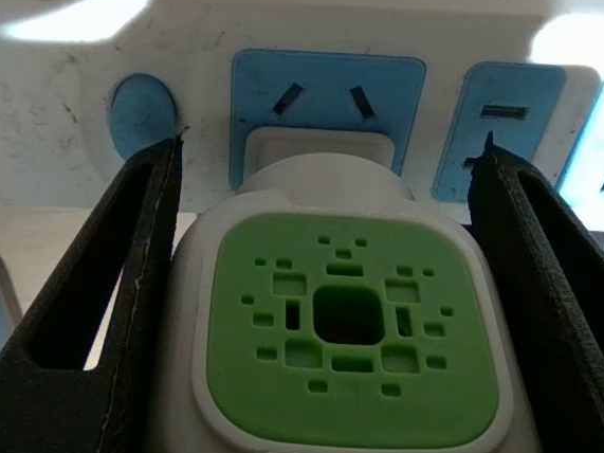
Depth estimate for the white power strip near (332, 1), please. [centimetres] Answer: That's 11.1 cm.
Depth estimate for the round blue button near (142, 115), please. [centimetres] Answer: That's 12.1 cm.
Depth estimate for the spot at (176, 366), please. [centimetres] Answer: That's 7.7 cm.
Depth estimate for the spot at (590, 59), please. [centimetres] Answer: That's 11.8 cm.
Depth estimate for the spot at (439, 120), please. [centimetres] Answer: That's 12.3 cm.
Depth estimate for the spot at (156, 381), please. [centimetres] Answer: That's 7.9 cm.
